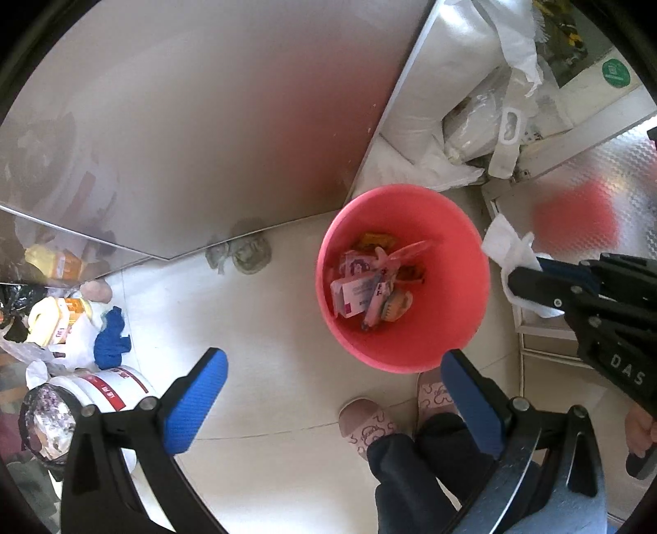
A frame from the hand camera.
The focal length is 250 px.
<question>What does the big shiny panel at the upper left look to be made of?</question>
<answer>Brushed metal, likely stainless steel</answer>
<question>Does the gap between the lens and the steel appliance wall at pixel x=214, y=123 exceed 63 mm?</question>
<answer>yes</answer>
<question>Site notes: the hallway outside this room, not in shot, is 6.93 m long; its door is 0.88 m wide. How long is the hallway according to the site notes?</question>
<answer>The notes give the hallway length as 6.93 m.</answer>
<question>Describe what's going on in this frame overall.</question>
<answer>A wide-angle view looks down at a pale tiled floor with a round pink container holding several small packaged items. Black gripper parts with blue pads come in from the lower edge and right side, and a person in pink shoes and dark trousers stands at the bottom. Shiny metal panels, white plastic bags and a cluttered pile of items surround the floor.</answer>
<question>Find the real distance, not the image one, between the spot at x=301, y=153 and the steel appliance wall at pixel x=214, y=123. Use a full sentence.</question>
<answer>The vector from the spot at x=301, y=153 to the steel appliance wall at pixel x=214, y=123 has a length of 106 mm.</answer>
<question>What's the range from the camera to the pink bin at pixel x=435, y=341? Use a full sentence.</question>
<answer>The pink bin at pixel x=435, y=341 appears at a camera distance of 313 mm.</answer>
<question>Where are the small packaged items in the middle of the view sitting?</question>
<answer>Inside the round pink container</answer>
<question>Depth of the spot at x=301, y=153 minus depth of the point at pixel x=509, y=247? Use a full sentence.</question>
<answer>The distance from the camera to the spot at x=301, y=153 minus the distance to the point at pixel x=509, y=247 comes out to 120 mm.</answer>
